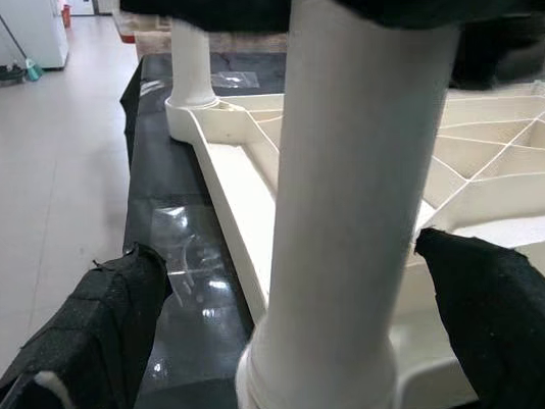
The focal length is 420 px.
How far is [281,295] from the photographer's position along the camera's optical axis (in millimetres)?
112

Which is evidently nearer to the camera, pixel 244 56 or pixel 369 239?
pixel 369 239

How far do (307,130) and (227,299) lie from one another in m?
0.158

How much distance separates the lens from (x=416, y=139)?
0.289 ft

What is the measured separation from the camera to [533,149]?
0.301 meters

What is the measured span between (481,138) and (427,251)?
298 millimetres

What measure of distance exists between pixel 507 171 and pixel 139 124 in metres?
0.344

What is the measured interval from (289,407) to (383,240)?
0.059 m

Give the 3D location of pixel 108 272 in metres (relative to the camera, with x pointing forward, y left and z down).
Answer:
(0.081, 0.032, 0.013)

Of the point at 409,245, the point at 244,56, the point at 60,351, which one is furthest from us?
the point at 244,56

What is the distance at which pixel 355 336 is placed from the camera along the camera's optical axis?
0.357 ft

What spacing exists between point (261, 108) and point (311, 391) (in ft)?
1.154

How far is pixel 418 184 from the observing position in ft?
0.317

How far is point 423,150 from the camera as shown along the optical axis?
91mm

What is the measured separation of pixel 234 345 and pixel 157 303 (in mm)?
116

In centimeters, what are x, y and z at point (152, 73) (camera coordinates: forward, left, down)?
(62.4, 17.9, -19.4)

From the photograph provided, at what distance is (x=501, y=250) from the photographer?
8.1cm

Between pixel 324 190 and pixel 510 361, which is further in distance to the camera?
pixel 324 190

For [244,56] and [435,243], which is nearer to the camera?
[435,243]

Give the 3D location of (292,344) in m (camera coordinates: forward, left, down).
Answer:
(0.114, -0.005, 0.038)

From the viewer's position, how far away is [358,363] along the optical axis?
11.4 cm

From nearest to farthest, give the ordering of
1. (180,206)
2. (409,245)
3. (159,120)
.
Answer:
(409,245) → (180,206) → (159,120)

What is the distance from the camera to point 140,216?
295 mm
